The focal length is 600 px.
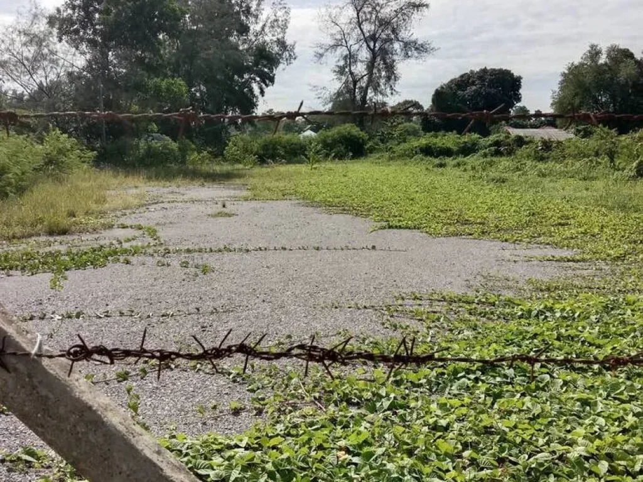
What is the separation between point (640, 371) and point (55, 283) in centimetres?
672

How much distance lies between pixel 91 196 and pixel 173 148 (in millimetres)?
14743

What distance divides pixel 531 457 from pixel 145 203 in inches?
641

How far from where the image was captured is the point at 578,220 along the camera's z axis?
1231 cm

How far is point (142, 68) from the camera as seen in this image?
30.4 m

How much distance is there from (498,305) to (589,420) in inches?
127

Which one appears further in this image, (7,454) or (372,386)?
(372,386)

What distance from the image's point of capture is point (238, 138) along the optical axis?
1523 inches

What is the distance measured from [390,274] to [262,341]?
314cm

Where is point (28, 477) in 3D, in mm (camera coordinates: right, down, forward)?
(-1525, 1231, 3102)

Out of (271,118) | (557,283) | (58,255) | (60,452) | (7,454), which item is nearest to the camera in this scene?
(60,452)

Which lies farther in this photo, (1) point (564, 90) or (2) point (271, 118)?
(1) point (564, 90)

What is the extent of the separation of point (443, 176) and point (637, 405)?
70.2 feet

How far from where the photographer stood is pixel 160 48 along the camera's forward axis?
31406 millimetres

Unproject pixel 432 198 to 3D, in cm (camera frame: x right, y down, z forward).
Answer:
(312, -121, 1677)

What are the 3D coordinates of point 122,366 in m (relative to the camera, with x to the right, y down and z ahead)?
(-1.61, 1.02, 4.81)

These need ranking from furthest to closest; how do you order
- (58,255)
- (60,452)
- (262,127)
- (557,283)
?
(262,127), (58,255), (557,283), (60,452)

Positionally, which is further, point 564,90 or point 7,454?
point 564,90

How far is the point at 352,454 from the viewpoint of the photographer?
10.4 ft

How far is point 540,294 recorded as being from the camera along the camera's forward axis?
7.14 metres

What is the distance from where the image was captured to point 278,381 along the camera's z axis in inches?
174

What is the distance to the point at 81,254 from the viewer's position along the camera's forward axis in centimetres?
965

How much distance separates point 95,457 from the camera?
1.48 m
